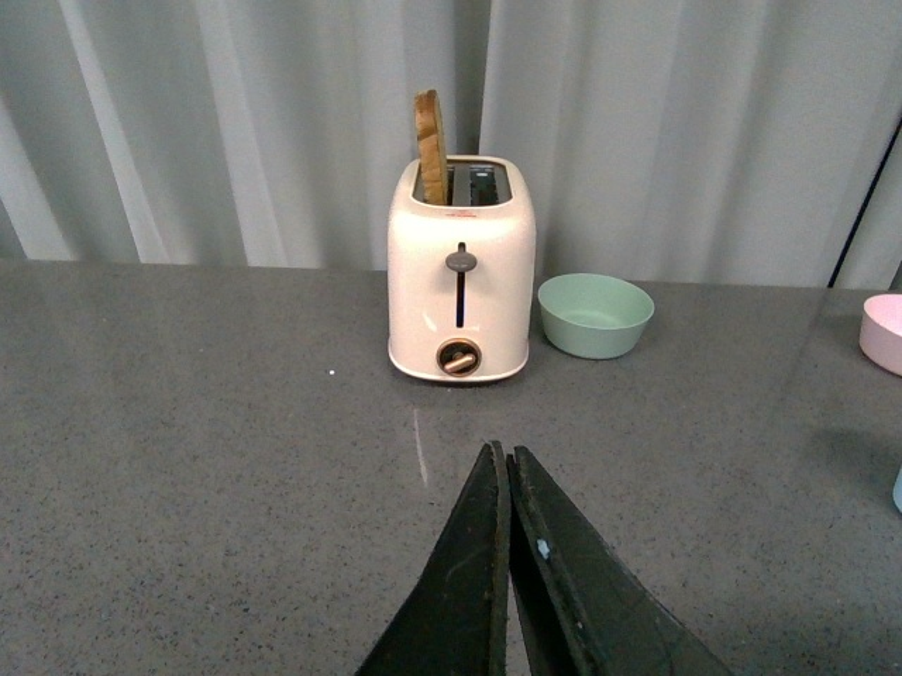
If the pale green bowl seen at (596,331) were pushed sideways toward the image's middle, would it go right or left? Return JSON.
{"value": "left"}
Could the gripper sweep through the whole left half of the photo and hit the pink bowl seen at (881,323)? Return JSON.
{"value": "no"}
